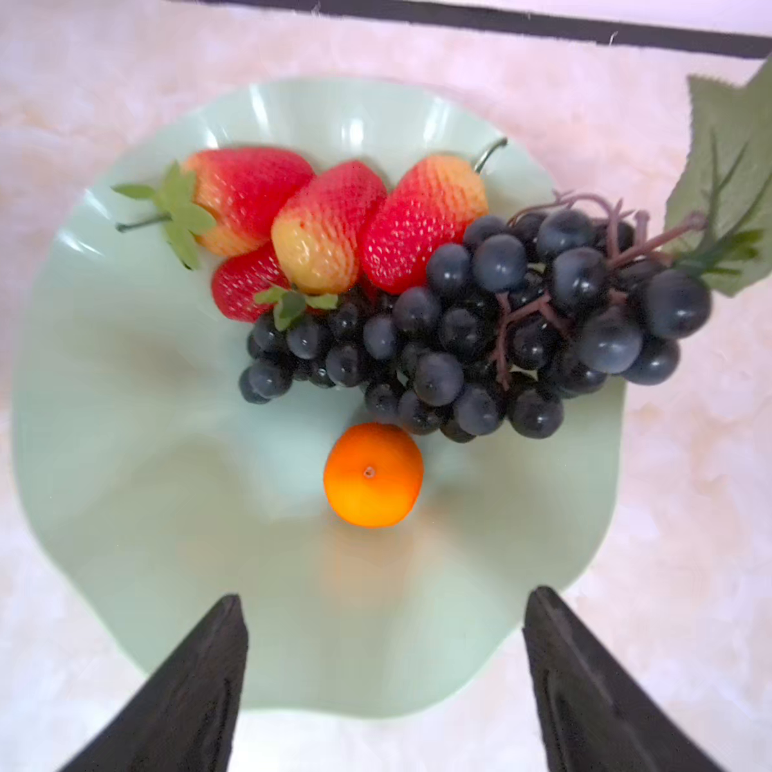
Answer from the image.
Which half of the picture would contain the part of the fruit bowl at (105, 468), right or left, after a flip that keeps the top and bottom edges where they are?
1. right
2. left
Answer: 1. right
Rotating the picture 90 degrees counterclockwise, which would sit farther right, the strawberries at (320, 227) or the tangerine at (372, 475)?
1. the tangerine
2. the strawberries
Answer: 1. the tangerine
